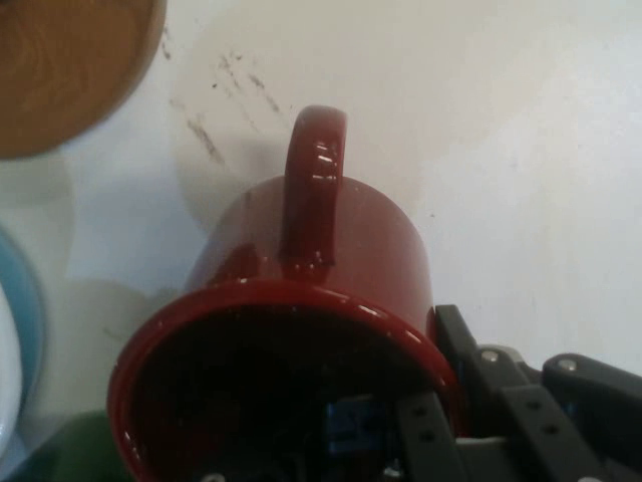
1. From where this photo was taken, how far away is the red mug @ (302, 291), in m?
0.123 meters
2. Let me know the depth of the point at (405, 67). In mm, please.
257 millimeters
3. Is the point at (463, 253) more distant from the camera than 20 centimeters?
yes
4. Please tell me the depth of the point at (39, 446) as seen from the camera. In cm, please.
28.4 centimeters
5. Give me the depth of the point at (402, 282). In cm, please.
14.7 centimeters
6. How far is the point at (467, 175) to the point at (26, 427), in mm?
232 millimeters
